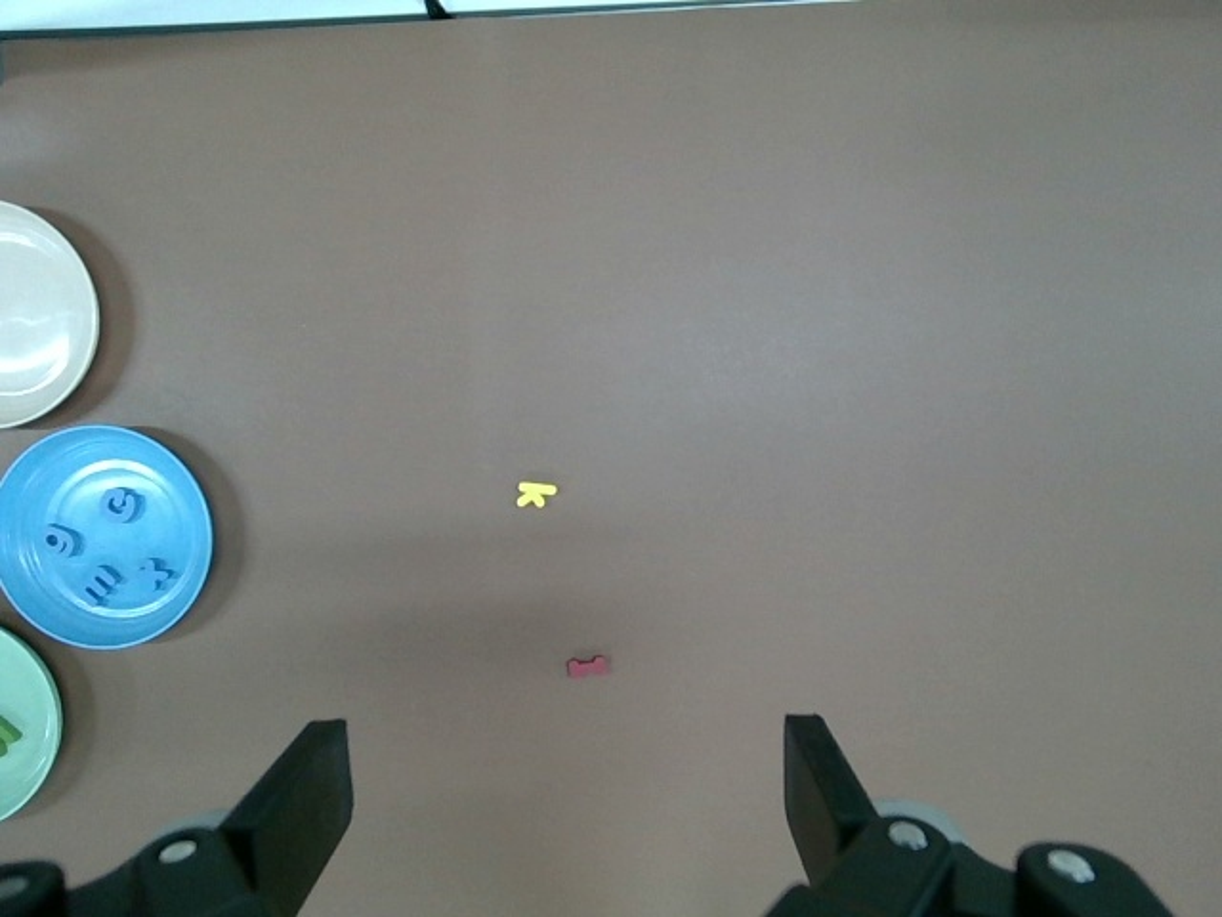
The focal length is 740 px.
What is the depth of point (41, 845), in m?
0.686
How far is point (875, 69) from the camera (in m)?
0.633
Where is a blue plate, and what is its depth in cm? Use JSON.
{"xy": [58, 488], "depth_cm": 66.0}
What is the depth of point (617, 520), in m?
0.659
